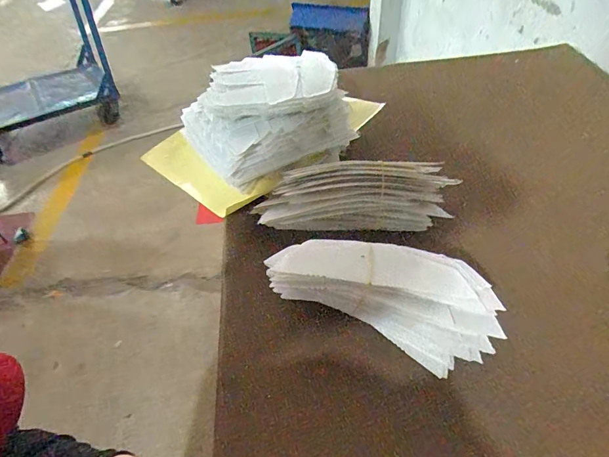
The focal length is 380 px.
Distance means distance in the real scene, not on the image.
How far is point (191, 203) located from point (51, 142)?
84.3cm

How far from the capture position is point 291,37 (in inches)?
69.95

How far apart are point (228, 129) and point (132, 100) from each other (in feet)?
5.087

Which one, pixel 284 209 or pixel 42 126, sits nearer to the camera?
pixel 284 209

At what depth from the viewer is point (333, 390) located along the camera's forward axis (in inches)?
14.50

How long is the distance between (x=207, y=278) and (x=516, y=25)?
3.736 feet

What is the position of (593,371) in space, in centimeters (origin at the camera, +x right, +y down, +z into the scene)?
(28.6, 14.1, 38.0)

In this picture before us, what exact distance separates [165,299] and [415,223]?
1013 mm

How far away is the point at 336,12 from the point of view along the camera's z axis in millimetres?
1657

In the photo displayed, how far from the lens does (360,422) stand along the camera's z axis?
350mm

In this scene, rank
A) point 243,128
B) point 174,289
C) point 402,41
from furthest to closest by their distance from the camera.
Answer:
point 402,41, point 174,289, point 243,128

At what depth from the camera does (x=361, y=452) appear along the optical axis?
13.23 inches

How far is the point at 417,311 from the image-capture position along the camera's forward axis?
35.0cm

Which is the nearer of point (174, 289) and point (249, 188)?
point (249, 188)

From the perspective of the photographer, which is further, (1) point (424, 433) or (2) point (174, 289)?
(2) point (174, 289)

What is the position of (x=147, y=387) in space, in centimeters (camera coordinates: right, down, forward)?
(-42.6, 43.0, 104.2)

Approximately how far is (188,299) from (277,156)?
88.6cm

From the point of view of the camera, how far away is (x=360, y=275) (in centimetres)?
36.2

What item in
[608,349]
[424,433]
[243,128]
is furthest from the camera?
[243,128]

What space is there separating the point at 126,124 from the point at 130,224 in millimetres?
582

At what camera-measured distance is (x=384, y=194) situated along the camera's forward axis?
46.2cm

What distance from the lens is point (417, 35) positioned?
1.539m

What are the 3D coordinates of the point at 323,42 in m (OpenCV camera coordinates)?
(0.091, -0.873, 1.804)
